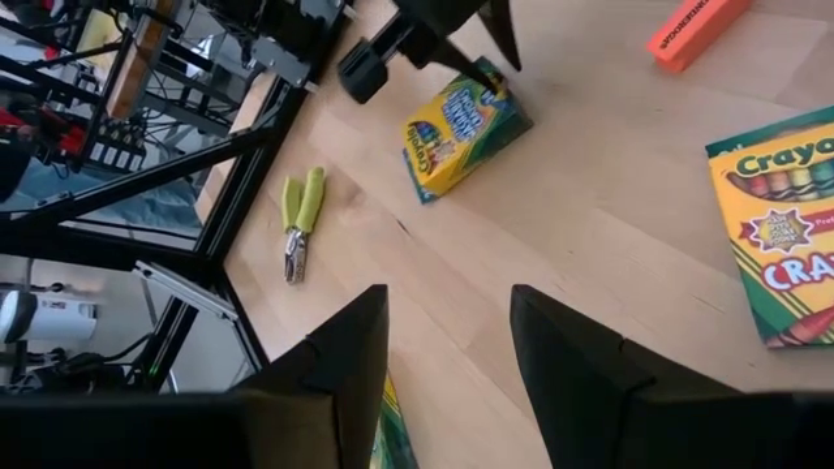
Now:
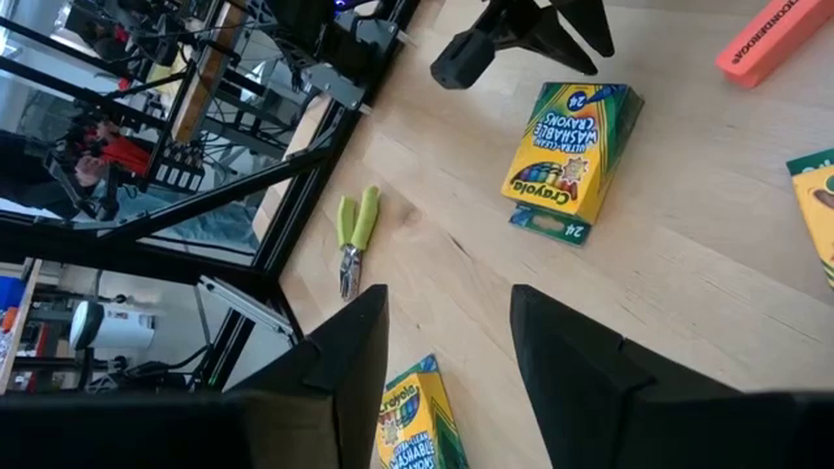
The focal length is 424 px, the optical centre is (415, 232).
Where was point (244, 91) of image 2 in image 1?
[190, 66]
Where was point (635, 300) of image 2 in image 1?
[568, 279]
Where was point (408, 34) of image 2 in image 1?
[355, 9]
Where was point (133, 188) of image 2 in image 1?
[63, 167]
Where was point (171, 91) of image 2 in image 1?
[105, 63]
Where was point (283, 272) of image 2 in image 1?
[227, 257]
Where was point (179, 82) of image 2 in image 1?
[114, 53]
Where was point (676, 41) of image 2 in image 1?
[612, 25]
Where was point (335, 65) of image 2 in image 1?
[279, 40]
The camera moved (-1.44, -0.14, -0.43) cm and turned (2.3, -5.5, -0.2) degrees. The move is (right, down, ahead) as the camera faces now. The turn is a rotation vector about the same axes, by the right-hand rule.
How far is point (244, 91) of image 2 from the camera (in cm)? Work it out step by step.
In image 1: (190, 66)
Lens distortion: small
Corrected for the turn = (190, 66) rotated by (-2.3, 5.5, 0.2) degrees = (243, 91)
Parallax in x = 243 - 244 = -1 px, too small to triangulate
Estimated depth ≈ 303.8 cm
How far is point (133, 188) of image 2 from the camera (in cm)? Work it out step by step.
In image 1: (63, 167)
Lens distortion: small
Corrected for the turn = (63, 167) rotated by (-2.3, 5.5, 0.2) degrees = (129, 187)
Parallax in x = 129 - 133 = -4 px, too small to triangulate
Estimated depth ≈ 174.6 cm
